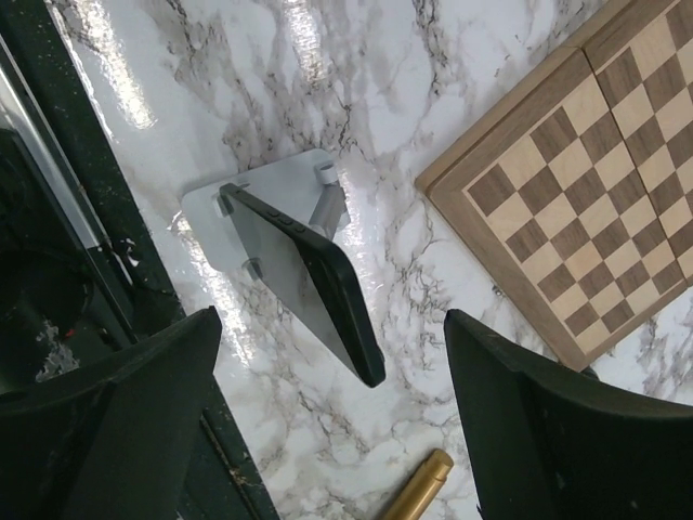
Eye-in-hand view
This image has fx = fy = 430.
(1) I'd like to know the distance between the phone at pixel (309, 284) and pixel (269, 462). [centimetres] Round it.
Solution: 33 cm
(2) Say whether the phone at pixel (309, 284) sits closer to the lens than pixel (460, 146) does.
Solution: yes
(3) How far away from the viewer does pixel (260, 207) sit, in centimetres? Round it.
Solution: 20 cm
